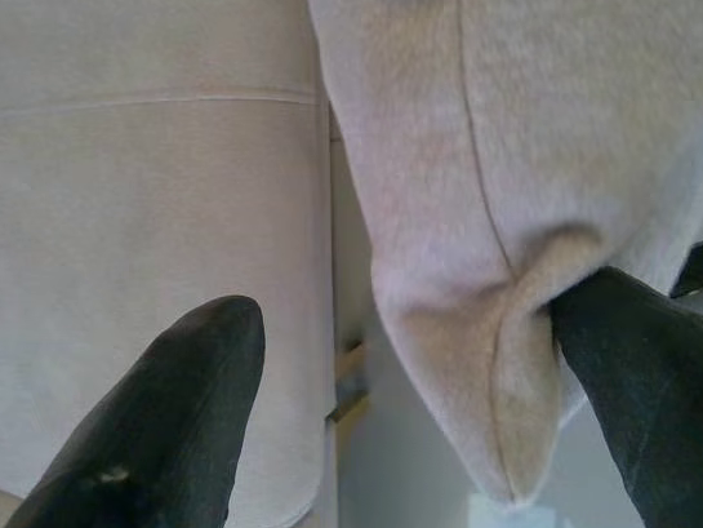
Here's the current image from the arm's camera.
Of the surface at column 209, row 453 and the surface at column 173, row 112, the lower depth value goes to the surface at column 209, row 453.
